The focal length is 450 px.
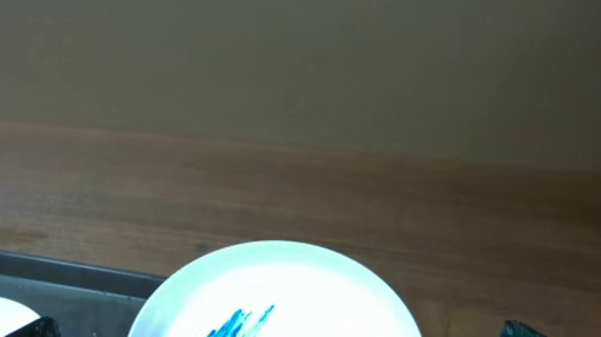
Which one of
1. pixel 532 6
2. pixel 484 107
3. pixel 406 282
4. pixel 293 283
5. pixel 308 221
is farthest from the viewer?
pixel 484 107

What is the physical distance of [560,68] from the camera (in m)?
0.553

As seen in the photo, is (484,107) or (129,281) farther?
(484,107)

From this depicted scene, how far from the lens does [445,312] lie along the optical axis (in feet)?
1.175

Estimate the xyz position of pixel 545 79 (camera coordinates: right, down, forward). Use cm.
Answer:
(29.8, -10.8, 56.0)

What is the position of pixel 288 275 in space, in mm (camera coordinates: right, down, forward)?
(-10, 83, 345)

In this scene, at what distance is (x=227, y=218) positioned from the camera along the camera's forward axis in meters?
0.463

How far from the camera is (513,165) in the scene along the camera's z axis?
617mm

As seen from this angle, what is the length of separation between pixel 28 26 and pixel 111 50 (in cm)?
12.0

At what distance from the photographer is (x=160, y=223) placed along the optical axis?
451 millimetres

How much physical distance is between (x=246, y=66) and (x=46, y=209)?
0.296 m

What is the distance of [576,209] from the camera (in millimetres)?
523

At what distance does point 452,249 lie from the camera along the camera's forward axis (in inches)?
17.24

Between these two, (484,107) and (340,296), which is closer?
(340,296)

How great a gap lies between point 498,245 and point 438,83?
0.732 feet

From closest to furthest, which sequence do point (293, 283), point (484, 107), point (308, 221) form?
point (293, 283), point (308, 221), point (484, 107)

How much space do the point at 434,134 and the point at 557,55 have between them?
0.167 m

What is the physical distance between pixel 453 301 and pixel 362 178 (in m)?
0.220

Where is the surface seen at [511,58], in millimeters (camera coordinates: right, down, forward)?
(254, -132, 553)

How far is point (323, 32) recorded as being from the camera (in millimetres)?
560

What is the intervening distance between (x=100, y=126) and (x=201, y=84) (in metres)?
0.179

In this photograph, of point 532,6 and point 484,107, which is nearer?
point 532,6

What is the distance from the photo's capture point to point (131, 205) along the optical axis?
478mm
